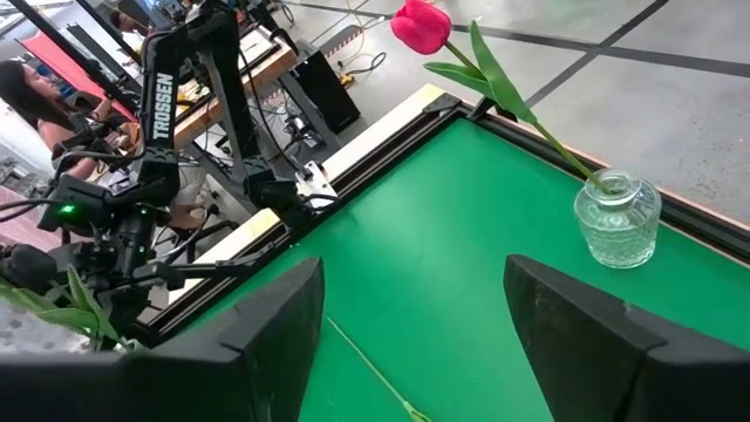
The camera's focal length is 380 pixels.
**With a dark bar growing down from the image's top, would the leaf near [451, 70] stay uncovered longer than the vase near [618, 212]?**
no

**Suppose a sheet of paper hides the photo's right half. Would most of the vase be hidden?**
yes

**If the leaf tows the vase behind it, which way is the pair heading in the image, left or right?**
left

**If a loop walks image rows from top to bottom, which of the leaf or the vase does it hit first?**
the leaf

